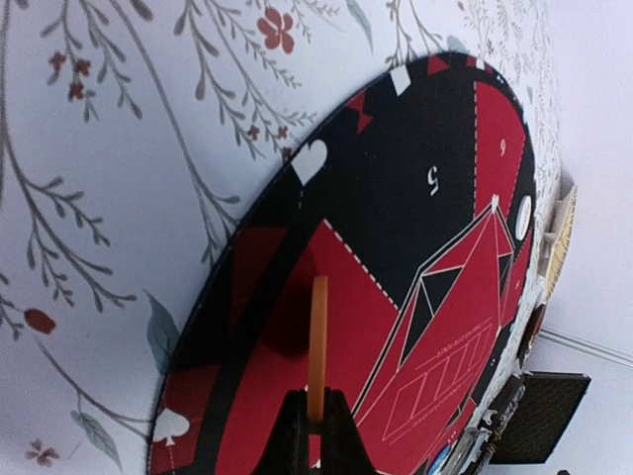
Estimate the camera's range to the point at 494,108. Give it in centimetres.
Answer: 20 cm
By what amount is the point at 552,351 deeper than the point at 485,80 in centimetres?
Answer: 68 cm
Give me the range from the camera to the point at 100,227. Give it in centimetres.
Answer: 7 cm
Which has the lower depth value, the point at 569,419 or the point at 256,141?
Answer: the point at 256,141
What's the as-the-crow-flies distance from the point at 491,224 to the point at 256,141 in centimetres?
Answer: 21 cm
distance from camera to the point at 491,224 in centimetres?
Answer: 24 cm
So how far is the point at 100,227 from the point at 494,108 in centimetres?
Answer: 23 cm
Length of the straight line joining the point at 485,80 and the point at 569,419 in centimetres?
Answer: 90 cm
